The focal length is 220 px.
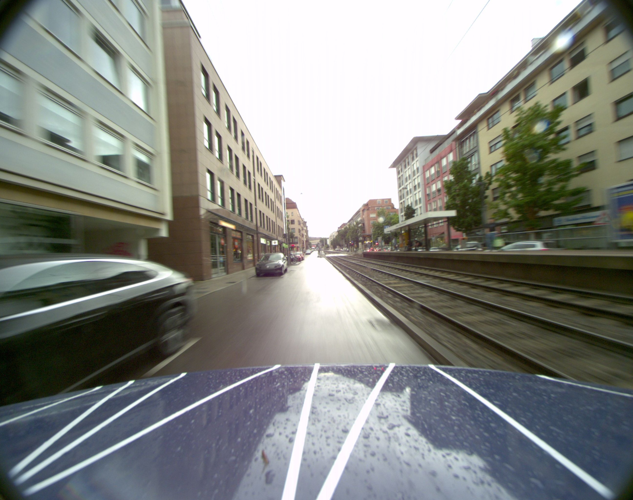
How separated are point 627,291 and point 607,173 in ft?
53.0

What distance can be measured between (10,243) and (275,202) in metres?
32.4

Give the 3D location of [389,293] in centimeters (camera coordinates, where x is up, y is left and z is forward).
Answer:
(-144, -254, 787)

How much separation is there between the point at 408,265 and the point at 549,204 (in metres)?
10.9

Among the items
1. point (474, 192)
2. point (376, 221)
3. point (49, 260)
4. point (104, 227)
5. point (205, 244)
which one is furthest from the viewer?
point (376, 221)

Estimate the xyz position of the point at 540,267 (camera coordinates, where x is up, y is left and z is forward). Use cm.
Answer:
(-59, -843, 840)

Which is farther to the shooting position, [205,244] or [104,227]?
[205,244]

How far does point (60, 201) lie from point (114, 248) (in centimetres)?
440

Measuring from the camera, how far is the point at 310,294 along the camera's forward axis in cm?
858

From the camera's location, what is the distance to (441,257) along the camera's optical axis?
13.8m

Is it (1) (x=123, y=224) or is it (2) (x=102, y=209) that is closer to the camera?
(2) (x=102, y=209)

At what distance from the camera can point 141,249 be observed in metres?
9.50

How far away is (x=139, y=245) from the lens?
9.40 metres

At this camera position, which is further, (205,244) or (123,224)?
(205,244)

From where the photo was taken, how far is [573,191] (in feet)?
49.2

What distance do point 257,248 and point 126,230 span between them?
49.4 ft

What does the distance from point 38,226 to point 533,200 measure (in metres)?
25.0

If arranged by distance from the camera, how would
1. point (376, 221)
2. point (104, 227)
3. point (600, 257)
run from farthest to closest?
point (376, 221) → point (104, 227) → point (600, 257)

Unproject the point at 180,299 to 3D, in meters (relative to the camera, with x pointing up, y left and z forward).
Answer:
(-0.80, 2.34, 3.80)

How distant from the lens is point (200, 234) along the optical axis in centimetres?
1258

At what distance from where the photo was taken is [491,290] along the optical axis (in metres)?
7.22

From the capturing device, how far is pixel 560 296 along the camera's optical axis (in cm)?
634

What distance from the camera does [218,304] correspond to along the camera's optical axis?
7357 millimetres
